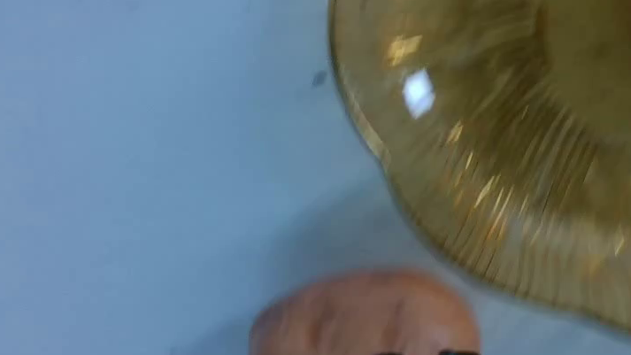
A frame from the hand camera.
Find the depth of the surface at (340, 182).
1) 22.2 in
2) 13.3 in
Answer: 2
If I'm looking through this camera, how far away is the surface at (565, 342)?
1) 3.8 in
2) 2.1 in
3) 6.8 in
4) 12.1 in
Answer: 4
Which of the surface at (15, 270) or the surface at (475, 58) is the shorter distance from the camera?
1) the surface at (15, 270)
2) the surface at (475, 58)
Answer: 2
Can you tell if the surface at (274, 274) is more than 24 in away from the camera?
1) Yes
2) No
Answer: 2
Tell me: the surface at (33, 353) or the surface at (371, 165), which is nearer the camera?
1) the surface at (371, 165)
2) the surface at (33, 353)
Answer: 1
